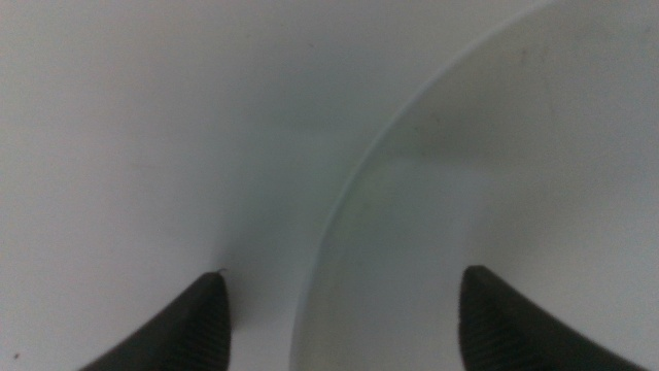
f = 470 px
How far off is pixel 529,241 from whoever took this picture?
I'd estimate 13.3 centimeters.
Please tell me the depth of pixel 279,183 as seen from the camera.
Maybe 12.4 centimeters.
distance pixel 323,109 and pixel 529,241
Somewhere around 6.9 centimeters.
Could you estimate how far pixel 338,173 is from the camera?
The depth is 12.5 centimeters.
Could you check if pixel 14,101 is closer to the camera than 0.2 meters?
Yep
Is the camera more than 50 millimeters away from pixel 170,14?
Yep
